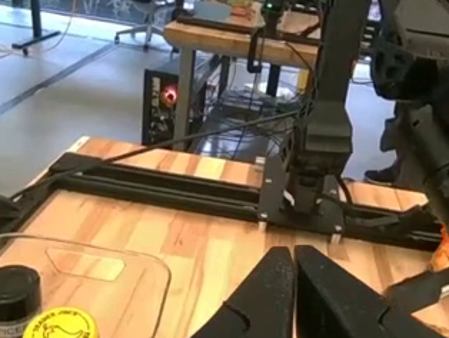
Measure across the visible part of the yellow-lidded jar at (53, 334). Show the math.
Real span ~ 4.7 cm
Edge pixels: (25, 334), (97, 334)
Span in pixels = 97 - 25 = 72 px
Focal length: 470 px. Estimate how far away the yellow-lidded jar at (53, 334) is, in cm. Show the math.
Depth = focal length * real span / span in pixels = 470 * 4.7 / 72 = 30.7 cm
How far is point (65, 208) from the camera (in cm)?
64.4
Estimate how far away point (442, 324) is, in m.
0.55
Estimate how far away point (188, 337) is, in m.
0.48
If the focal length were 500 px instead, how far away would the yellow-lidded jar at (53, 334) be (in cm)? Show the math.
Depth = focal length * real span / span in pixels = 500 * 4.7 / 72 = 32.6 cm
